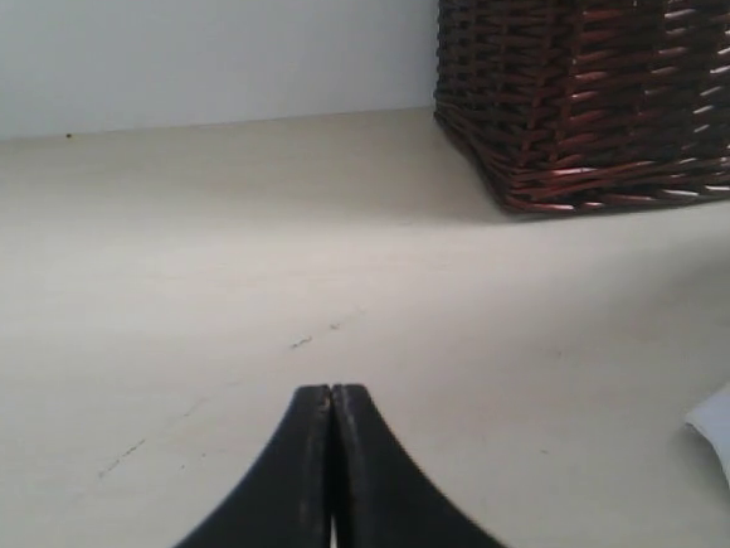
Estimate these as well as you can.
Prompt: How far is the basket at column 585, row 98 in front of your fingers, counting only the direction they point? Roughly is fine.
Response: 33 cm

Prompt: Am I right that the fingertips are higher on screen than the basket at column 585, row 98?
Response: no

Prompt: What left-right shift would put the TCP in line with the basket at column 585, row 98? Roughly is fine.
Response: 17 cm to the right

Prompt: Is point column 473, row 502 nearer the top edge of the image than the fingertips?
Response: no

